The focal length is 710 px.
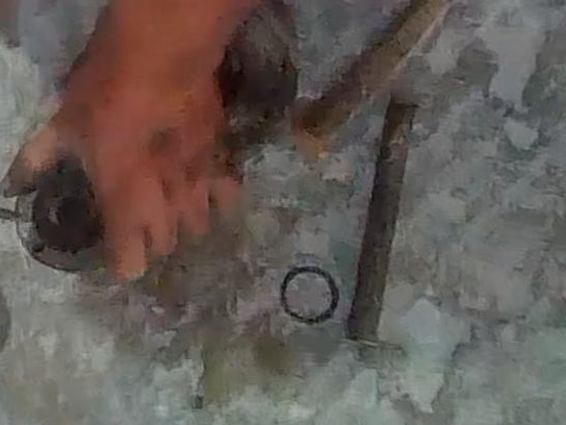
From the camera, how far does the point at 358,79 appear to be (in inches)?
18.28

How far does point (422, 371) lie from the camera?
1.433 feet

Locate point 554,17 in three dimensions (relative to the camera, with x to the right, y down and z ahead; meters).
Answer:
(0.179, -0.131, 0.488)

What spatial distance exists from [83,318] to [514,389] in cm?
25.9

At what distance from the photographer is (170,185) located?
0.390 m

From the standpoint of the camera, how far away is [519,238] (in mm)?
461

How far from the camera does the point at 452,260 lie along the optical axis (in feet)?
1.486

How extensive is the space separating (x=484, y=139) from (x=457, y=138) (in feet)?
0.057

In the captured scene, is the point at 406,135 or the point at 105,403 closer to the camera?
the point at 105,403

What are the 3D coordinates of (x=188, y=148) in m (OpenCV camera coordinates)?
(-0.052, -0.036, 0.386)

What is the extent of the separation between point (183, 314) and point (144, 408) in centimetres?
6.0

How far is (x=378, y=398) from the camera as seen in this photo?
431 mm

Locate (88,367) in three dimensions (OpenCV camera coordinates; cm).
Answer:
(-11.8, 9.3, 42.0)

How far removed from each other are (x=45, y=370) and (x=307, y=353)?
15.9 centimetres

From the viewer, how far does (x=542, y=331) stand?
0.447m

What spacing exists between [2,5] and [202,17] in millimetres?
207

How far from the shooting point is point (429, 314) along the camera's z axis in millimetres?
444

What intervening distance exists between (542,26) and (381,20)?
0.107 m

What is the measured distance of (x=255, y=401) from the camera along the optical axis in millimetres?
427
